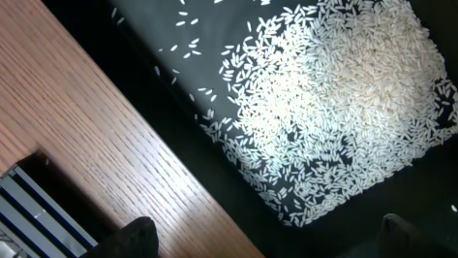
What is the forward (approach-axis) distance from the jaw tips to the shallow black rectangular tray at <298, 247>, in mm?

roughly 107 mm

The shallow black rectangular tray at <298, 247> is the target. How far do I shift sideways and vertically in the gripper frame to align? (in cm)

right by 2.6 cm, then down by 12.5 cm

